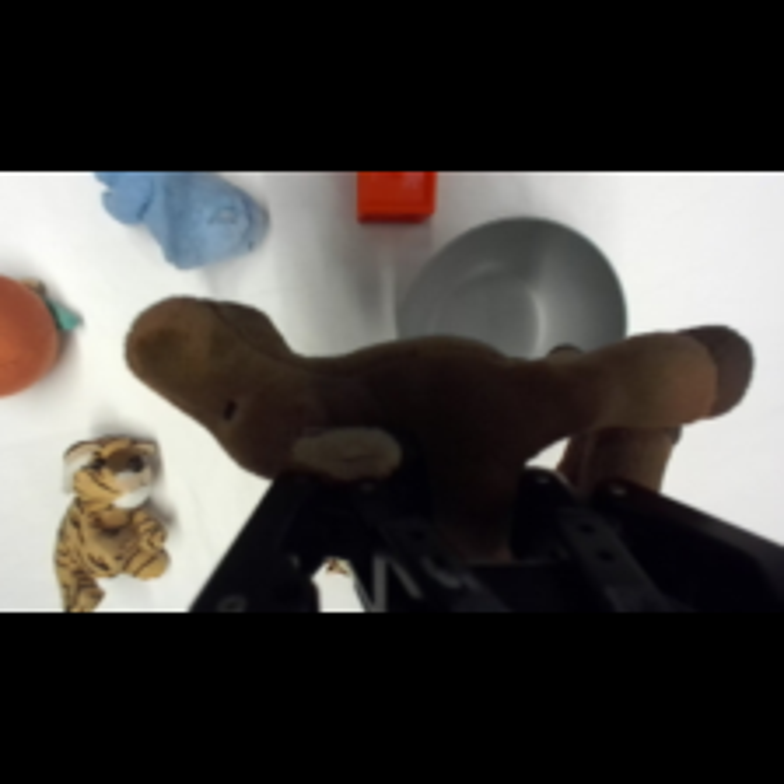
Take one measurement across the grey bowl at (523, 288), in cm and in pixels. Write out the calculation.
True size ≈ 16.1 cm
Opposite edges: (414, 288), (621, 288)
Size in the image = 621 − 414 = 207 px
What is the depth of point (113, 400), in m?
0.372
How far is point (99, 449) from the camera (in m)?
0.343
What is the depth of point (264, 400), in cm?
12.6
